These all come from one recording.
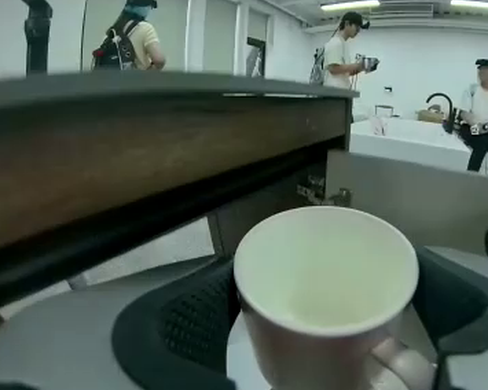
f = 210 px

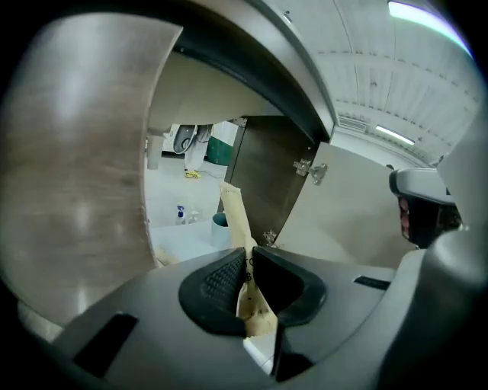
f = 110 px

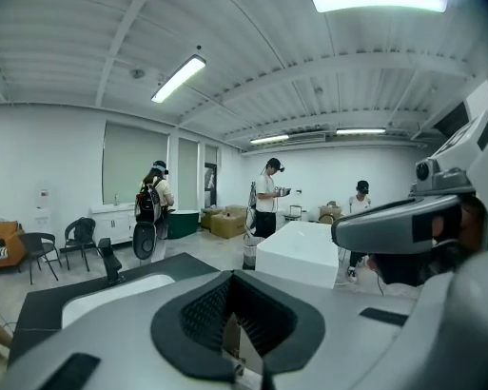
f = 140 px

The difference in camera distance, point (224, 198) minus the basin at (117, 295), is 4.81 m.
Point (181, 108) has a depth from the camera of 2.81 m.
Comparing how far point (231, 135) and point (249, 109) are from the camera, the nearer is point (249, 109).
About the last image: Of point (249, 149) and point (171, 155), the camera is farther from point (249, 149).
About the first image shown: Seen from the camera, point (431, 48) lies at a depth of 2.39 m.
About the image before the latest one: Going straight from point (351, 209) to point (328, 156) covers 0.15 m.
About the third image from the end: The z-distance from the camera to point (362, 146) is 0.93 m.
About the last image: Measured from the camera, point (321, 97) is 2.41 m away.
